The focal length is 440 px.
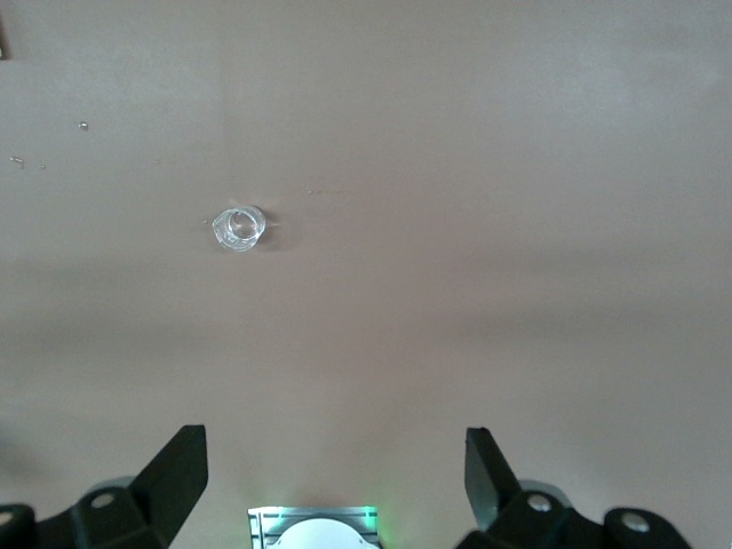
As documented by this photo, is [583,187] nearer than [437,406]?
Yes

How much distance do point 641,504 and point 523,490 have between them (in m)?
0.76

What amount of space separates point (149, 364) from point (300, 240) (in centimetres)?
27.5

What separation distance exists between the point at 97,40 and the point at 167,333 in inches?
14.03

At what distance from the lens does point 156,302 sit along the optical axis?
578mm

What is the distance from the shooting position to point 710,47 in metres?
0.50

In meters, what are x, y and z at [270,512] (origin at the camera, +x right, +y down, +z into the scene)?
(-0.152, 0.366, 0.680)

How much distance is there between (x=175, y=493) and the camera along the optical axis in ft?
0.41

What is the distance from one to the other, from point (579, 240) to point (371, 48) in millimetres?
347

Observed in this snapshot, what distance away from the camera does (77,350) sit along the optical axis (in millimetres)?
596

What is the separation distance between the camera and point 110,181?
1.750 feet

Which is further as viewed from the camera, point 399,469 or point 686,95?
point 399,469

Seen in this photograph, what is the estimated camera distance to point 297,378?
0.61 meters

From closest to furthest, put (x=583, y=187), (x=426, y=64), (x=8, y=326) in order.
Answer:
(x=426, y=64)
(x=583, y=187)
(x=8, y=326)

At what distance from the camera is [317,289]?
57.7cm

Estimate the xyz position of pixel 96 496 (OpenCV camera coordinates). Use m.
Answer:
(-0.064, 0.052, 0.103)

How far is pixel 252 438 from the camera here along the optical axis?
2.101ft
